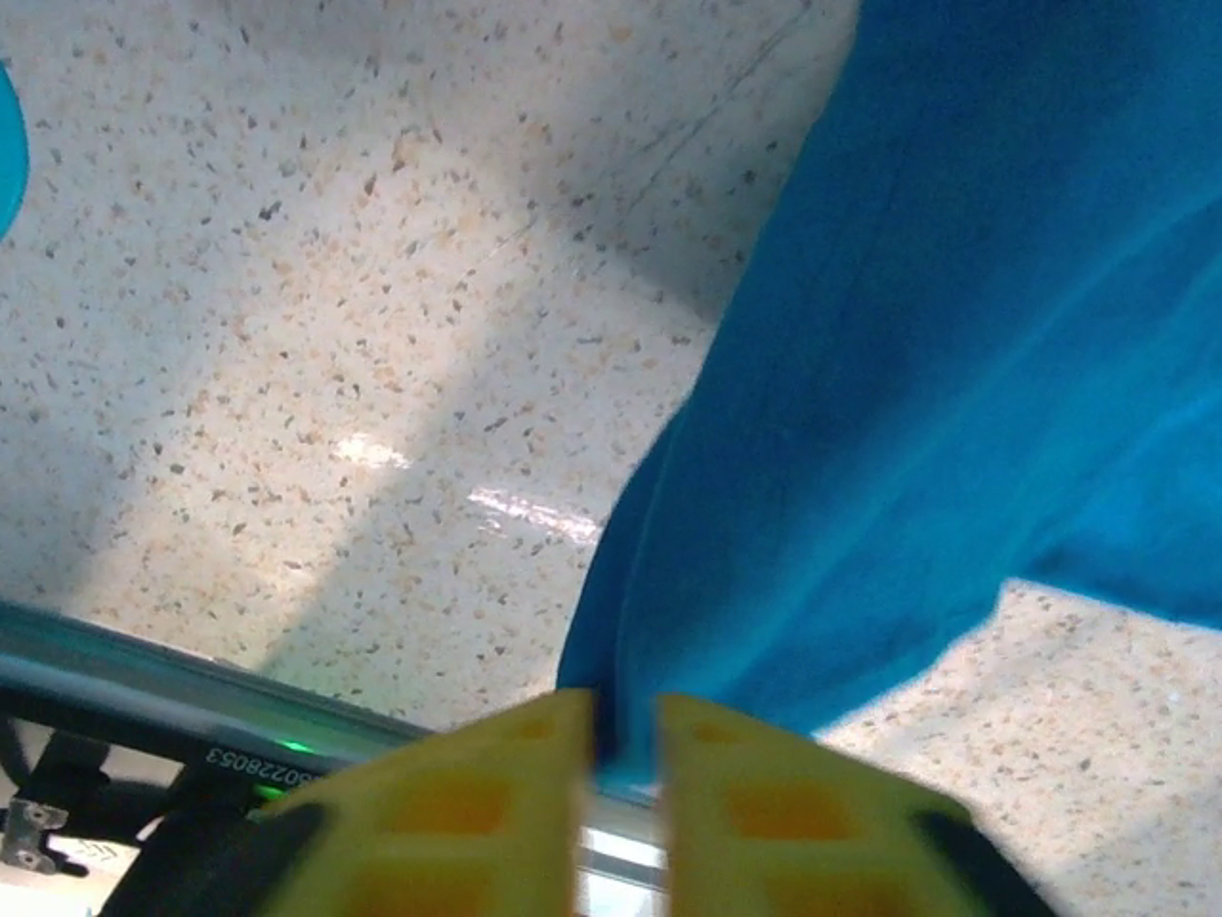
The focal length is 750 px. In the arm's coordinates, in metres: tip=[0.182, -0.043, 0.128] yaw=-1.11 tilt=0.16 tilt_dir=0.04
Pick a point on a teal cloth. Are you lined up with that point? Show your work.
Teal cloth: pixel (957, 392)
Where the gripper would land: (595, 442)
Offset right in the picture ≈ 0.081 m
Offset up in the picture ≈ 0.022 m
Picture right, in the arm's axes = (cos(yaw), sin(yaw)) = (cos(-1.11), sin(-1.11)) = (0.445, -0.896)
Picture up, in the arm's axes = (-sin(yaw), cos(yaw)) = (0.896, 0.445)
Move = offset right × picture right + offset up × picture up = 0.081 × (0.445, -0.896) + 0.022 × (0.896, 0.445) = (0.056, -0.063) m
New position = tip + move = (0.182, -0.043) + (0.056, -0.063) = (0.238, -0.106) m
Distance to move = √(0.056² + (-0.063)²) = 0.084 m
Lined up (within 0.02 m)? 0.084 ≥ 0.02, so no
